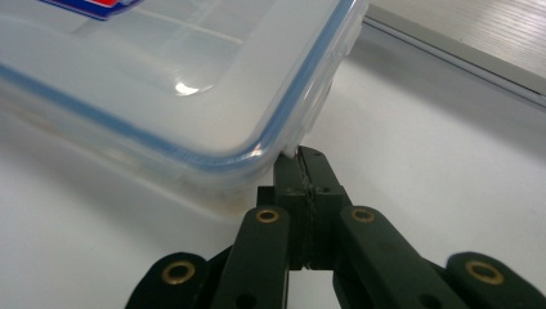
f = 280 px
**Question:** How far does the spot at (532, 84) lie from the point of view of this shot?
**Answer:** about 16.1 cm

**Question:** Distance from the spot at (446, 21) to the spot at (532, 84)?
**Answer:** about 6.3 cm

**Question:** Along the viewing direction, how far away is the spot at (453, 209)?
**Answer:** about 13.5 cm

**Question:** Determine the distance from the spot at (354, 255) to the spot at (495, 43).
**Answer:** about 18.7 cm

